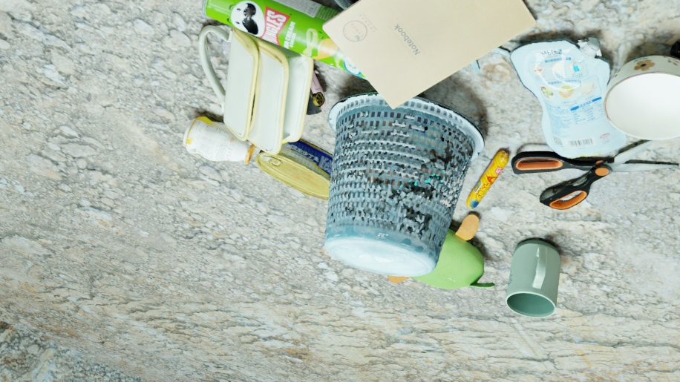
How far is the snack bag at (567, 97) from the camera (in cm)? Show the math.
Opposite edges: (550, 40), (602, 156)
Actual size: about 15.9 cm
Apparent size = sqrt((602 - 550)^2 + (156 - 40)^2) = 127 px
Focal length: about 680 px
Depth = focal length * actual size / apparent size = 680 * 15.9 / 127 = 85.1 cm
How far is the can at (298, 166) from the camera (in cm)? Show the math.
Opposite edges: (257, 154), (329, 190)
Actual size: about 13.0 cm
Apparent size = sqrt((329 - 257)^2 + (190 - 154)^2) = 80 px
Depth = focal length * actual size / apparent size = 680 * 13.0 / 80 = 110.5 cm
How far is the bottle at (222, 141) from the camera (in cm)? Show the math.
Opposite edges: (186, 130), (253, 155)
Actual size: about 11.6 cm
Apparent size = sqrt((253 - 186)^2 + (155 - 130)^2) = 72 px
Depth = focal length * actual size / apparent size = 680 * 11.6 / 72 = 109.6 cm
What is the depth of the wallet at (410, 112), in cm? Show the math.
Opposite edges: (365, 101), (465, 120)
Actual size: about 14.7 cm
Apparent size = sqrt((465 - 365)^2 + (120 - 101)^2) = 102 px
Depth = focal length * actual size / apparent size = 680 * 14.7 / 102 = 98.0 cm
